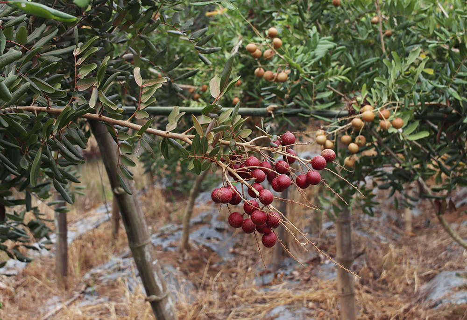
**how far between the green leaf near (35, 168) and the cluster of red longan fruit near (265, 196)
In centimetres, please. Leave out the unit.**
37.1

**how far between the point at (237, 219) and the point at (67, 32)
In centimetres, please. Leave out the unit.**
49.5

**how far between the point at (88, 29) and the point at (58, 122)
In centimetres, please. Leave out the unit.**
29.8

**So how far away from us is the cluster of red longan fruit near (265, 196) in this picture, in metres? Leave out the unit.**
0.697

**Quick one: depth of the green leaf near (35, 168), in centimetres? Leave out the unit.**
72.1

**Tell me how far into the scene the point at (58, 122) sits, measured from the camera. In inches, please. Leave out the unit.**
28.3

